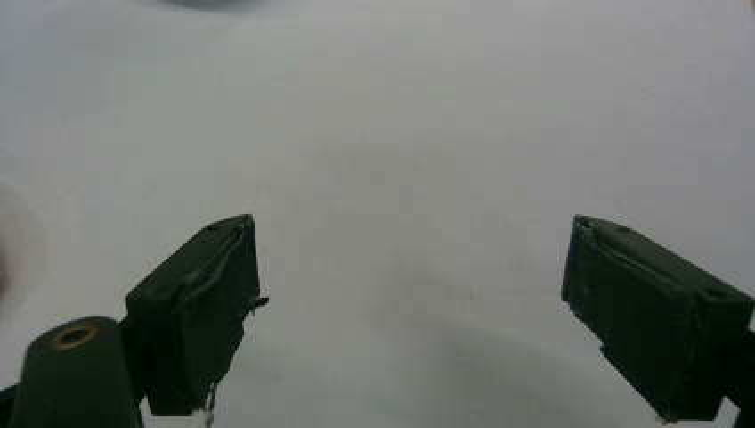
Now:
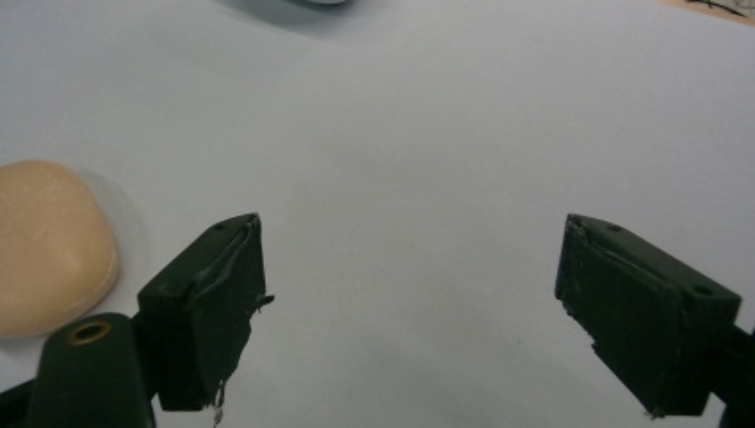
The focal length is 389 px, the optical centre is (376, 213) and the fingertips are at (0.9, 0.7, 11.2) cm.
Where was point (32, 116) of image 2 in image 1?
out of view
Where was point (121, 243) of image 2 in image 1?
[11, 247]
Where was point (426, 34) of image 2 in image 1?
out of view
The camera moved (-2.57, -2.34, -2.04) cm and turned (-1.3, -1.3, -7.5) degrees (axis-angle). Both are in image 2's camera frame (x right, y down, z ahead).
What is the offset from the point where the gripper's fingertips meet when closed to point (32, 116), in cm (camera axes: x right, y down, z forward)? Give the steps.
Same point in image 1: out of view, so can't triangulate
Depth by eye ~ 23.1 cm
Right of the camera ~ -20.7 cm
Down from the camera ~ -5.8 cm
Offset = (right, down, depth) - fingertips = (-20.7, -5.8, 23.1) - (0.9, 0.7, 11.2) = (-21.6, -6.5, 11.9) cm
If I closed now, would that point be between the fingertips? no
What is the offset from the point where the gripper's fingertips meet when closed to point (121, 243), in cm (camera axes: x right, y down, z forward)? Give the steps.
Same point in image 1: (11, 247)
Lens distortion: small
Corrected for the turn = (11, 247) rotated by (1.3, 1.3, 7.5) degrees = (27, 191)
Disparity in x = 27 - 121 = -94 px
Pixels from centre = 27 - 376 = -349 px
Depth = (focal length * move right - pixels from centre * move ahead) / disparity = (389 * (-2.57) - (-349) * (-2.04)) / (-94) = (-999.73 - 711.96) / (-94) = -1711.69 / (-94) = 18.2 cm
Right of the camera ~ -12.1 cm
Down from the camera ~ 1.4 cm
Offset = (right, down, depth) - fingertips = (-12.1, 1.4, 18.2) - (0.9, 0.7, 11.2) = (-13.0, 0.7, 7.0) cm
If I closed now, would that point be between the fingertips? no
